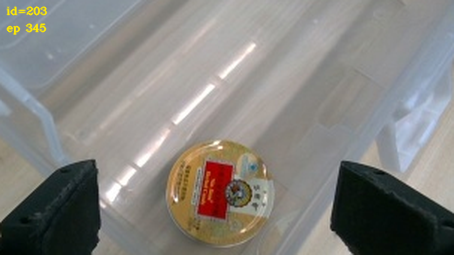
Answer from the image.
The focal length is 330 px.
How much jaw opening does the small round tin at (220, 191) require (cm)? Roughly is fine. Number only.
7

